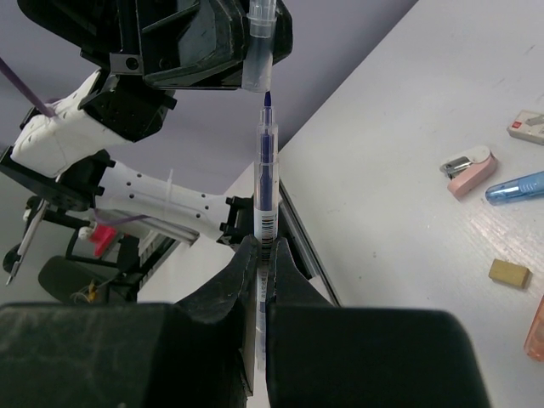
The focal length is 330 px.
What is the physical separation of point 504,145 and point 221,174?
0.61 meters

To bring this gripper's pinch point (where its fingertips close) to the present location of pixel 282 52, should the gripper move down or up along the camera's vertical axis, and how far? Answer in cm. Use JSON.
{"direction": "up", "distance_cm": 7.0}

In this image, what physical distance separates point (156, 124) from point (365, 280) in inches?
14.01

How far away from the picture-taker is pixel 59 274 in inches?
97.00

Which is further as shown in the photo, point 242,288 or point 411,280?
point 411,280

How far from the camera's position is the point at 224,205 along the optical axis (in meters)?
0.54

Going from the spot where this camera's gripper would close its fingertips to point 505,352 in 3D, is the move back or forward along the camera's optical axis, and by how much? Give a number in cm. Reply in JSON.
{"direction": "forward", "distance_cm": 18.8}

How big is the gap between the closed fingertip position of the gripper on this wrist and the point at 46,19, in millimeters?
229

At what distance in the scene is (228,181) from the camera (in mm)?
873

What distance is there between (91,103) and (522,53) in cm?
54.7

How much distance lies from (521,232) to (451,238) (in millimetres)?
76

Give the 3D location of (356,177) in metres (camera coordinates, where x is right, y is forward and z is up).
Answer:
(0.136, 0.591, 0.043)

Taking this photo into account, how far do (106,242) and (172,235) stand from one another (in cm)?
70.4

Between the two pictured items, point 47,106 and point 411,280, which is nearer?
point 47,106

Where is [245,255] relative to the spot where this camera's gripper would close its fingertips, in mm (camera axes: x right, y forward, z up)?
(-6, -31, 0)

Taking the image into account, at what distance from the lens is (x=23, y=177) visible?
0.41 meters

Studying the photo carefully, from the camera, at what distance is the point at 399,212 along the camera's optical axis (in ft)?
1.64

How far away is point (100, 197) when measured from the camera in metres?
0.47

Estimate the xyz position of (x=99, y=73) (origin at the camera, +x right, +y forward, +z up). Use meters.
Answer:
(-0.170, 0.312, 0.121)

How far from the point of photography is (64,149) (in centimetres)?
37.5

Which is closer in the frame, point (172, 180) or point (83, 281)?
point (172, 180)

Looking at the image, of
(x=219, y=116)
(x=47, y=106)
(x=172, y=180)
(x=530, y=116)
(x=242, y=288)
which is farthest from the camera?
(x=172, y=180)

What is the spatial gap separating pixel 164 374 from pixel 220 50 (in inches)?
4.32

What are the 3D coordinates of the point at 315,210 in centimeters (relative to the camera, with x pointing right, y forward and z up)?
(6.9, 63.1, -1.7)

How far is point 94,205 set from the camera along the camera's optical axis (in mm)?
473

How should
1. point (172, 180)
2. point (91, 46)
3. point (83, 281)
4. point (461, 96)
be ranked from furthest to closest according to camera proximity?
point (83, 281) → point (172, 180) → point (461, 96) → point (91, 46)

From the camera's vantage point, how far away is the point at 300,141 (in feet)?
2.50
